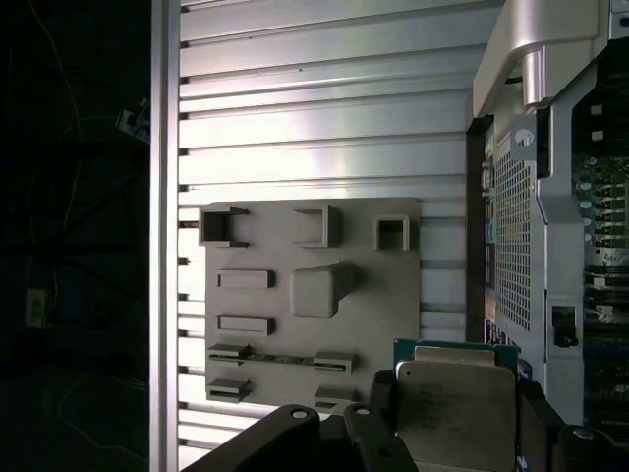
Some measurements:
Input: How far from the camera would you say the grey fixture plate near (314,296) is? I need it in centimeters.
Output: That's 24.0 centimeters.
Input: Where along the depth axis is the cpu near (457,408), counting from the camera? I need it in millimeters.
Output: I'd estimate 154 millimeters.
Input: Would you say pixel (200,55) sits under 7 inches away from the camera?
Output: no
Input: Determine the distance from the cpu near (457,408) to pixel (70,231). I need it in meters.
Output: Just about 1.516 meters.
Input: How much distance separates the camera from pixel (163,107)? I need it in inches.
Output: About 16.8 inches from the camera.
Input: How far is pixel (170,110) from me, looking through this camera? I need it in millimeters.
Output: I'd estimate 424 millimeters.
